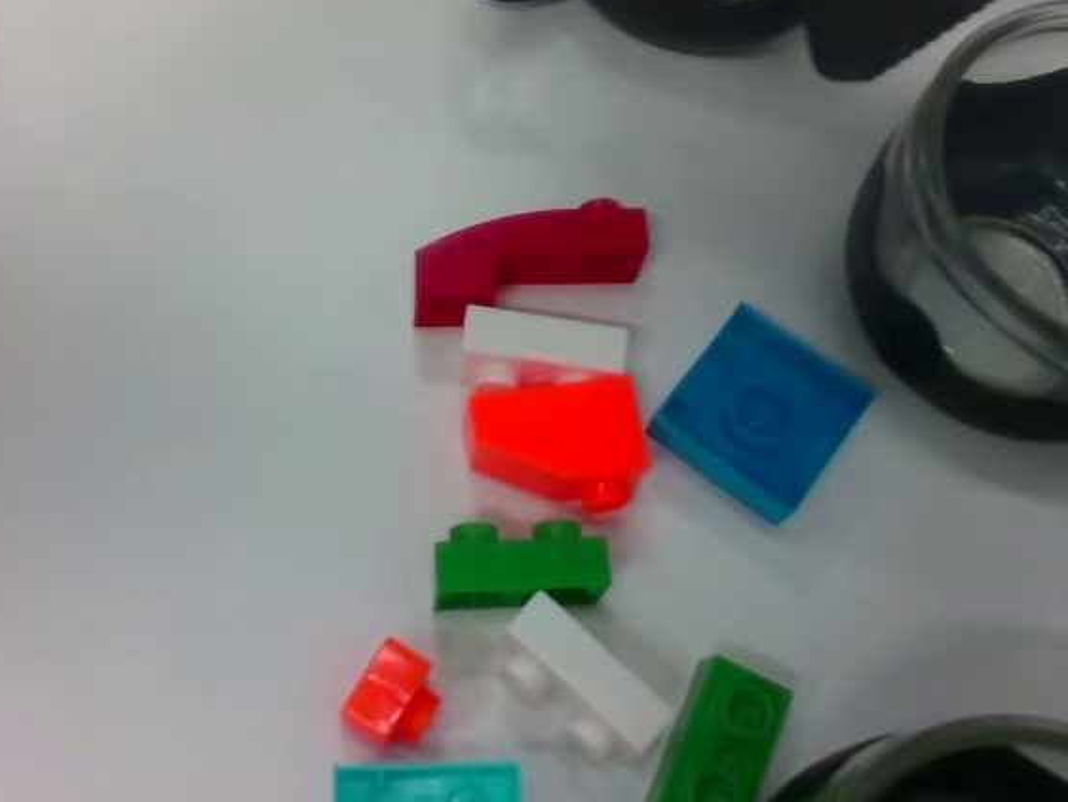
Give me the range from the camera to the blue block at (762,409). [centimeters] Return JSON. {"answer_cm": 22.3}
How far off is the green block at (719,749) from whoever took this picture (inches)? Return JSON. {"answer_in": 7.9}
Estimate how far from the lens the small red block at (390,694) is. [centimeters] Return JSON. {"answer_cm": 19.6}
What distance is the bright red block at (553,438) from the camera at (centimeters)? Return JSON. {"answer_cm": 21.3}
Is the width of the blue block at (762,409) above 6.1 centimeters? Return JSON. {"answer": false}
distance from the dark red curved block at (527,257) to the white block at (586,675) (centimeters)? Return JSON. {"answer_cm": 8.3}
